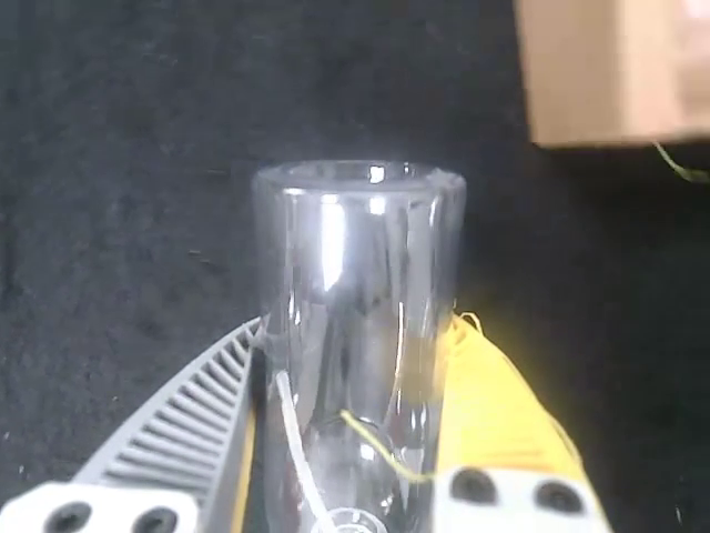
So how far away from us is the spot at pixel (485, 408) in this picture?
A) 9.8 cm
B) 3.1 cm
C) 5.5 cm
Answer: A
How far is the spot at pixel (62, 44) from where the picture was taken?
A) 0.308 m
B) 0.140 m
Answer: B
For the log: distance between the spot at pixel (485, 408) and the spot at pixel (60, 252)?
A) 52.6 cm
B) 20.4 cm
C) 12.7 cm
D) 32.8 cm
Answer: C
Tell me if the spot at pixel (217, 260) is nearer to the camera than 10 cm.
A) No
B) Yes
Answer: A
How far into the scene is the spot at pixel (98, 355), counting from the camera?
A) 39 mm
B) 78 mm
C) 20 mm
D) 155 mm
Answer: D
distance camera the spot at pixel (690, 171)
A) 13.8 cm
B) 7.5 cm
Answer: A
